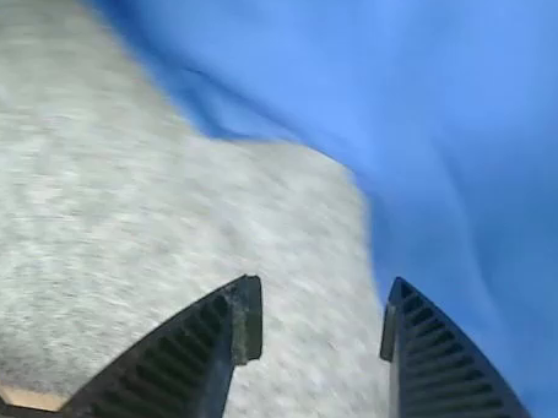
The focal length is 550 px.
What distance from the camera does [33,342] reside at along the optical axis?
244 mm

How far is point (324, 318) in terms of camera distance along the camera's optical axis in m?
0.230

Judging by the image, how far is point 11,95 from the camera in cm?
19.5

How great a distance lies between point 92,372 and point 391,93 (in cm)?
17.7

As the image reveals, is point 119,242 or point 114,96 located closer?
point 114,96

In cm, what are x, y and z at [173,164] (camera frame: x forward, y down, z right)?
(20.3, -1.6, -3.8)

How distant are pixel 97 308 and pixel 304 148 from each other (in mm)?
111

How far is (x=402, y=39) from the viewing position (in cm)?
17.9

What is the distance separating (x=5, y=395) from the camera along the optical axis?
0.259m

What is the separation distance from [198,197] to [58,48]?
6.9 cm

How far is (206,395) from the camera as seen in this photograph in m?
0.098

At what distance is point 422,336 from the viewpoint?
111mm

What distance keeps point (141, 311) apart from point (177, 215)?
0.049 m

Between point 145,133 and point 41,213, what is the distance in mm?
55

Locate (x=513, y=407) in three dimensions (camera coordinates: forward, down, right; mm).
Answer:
(88, 32, 38)

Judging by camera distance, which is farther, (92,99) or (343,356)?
(343,356)

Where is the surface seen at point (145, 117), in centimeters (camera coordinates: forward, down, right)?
(19.6, -3.2, -4.7)

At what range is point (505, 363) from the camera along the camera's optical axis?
23.5 cm

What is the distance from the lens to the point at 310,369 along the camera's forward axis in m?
0.243

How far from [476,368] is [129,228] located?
5.96 inches
